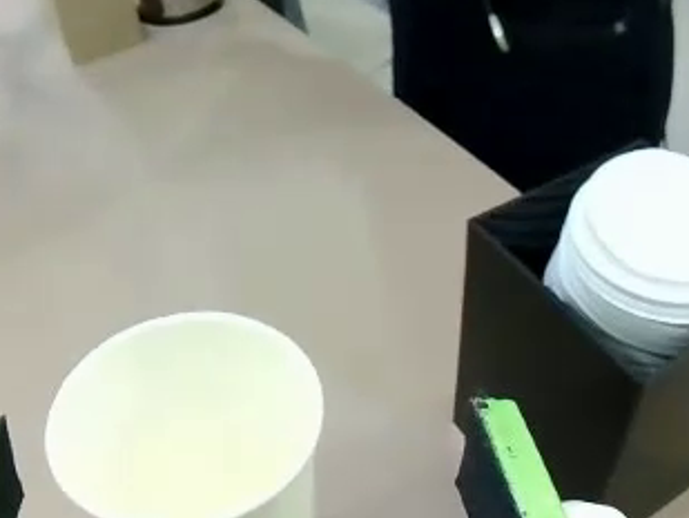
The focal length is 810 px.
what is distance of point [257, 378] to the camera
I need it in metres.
0.287
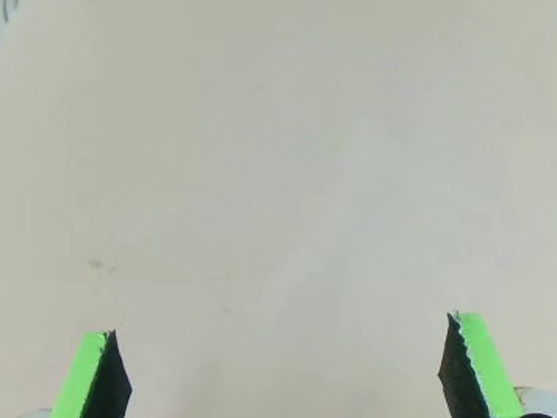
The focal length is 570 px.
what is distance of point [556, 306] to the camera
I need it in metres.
0.335
